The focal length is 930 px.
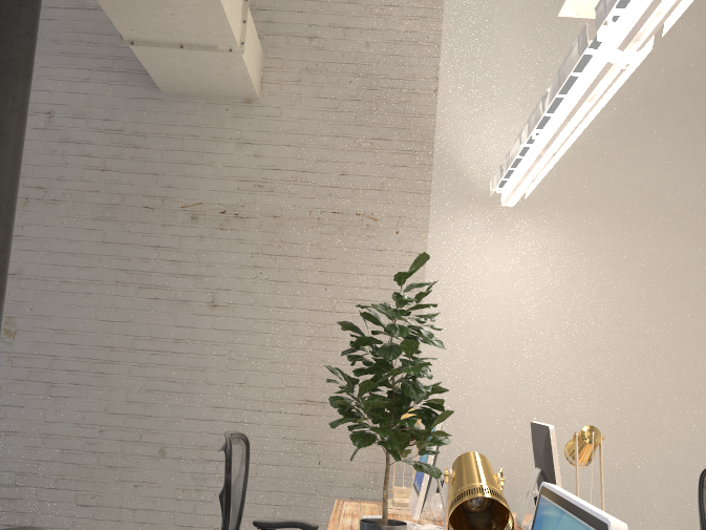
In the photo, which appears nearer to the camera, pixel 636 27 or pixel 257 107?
pixel 636 27

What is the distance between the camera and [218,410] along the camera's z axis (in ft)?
17.8

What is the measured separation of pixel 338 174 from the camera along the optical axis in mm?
5582

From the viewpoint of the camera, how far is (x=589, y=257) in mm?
5492

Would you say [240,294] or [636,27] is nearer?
[636,27]

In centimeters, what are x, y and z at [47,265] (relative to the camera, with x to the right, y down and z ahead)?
(-181, 0, 554)

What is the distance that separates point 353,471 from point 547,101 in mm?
2675

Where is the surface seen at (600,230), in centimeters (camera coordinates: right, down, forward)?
(147, -21, 551)

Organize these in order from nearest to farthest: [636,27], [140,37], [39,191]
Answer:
[636,27]
[140,37]
[39,191]

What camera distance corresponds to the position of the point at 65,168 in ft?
18.4

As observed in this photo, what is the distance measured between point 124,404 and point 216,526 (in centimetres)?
88

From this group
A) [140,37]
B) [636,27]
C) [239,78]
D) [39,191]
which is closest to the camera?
[636,27]

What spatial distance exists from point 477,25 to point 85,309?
9.55ft

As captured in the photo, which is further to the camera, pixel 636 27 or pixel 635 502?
pixel 635 502

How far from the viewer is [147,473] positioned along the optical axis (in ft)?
17.7

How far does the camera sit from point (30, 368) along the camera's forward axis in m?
5.47

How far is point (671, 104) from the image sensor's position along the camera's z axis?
5601 mm

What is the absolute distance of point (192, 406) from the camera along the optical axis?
543 centimetres

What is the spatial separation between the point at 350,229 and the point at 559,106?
6.95ft

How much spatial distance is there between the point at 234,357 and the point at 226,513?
1.73m

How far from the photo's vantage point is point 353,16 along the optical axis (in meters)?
5.71

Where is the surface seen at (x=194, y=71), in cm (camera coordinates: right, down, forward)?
(-88, -108, 520)

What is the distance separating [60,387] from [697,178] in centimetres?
396
